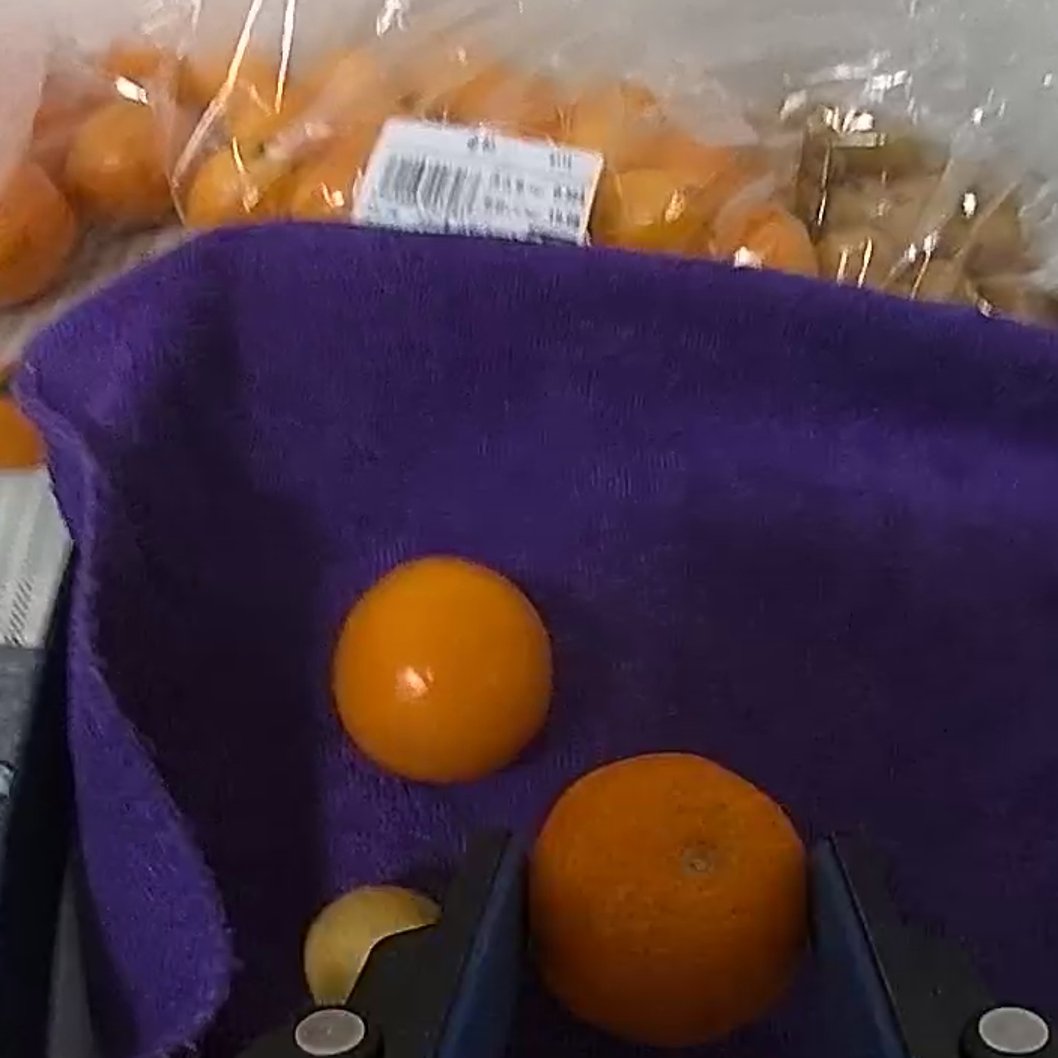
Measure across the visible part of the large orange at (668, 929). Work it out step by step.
Physical size ~ 3.9 cm
Opposite edges: (668, 753), (668, 1045)
Size in pixels = 1045 - 753 = 292 px
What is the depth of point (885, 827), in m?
0.160
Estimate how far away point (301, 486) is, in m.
0.163
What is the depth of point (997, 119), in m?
0.230
